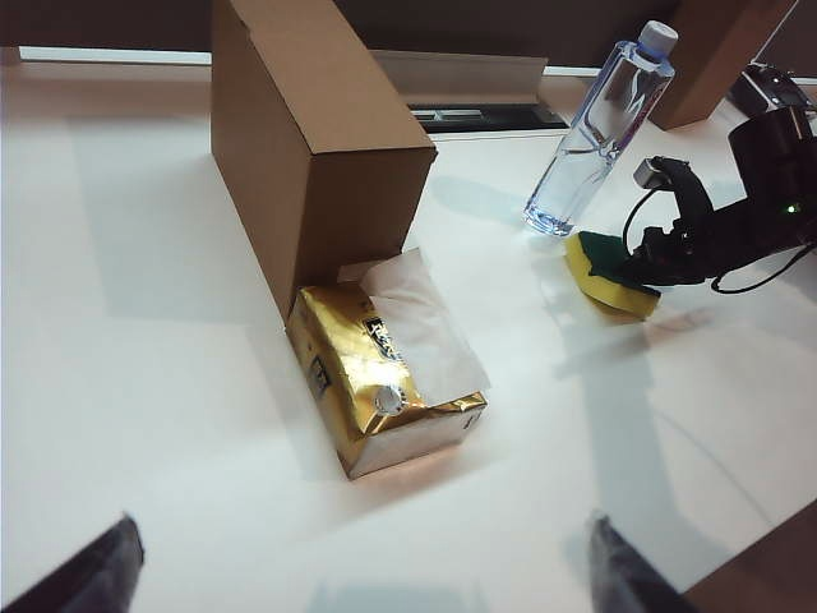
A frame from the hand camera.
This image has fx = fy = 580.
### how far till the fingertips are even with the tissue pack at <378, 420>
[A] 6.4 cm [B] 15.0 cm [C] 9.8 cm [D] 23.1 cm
[D]

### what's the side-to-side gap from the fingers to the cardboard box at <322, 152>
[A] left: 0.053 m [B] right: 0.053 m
[A]

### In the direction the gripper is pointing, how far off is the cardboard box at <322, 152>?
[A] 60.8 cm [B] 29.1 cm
[B]

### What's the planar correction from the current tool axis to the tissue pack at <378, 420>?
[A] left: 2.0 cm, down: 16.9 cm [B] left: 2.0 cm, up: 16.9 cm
[A]

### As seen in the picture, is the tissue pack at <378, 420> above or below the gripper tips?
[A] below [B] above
[B]

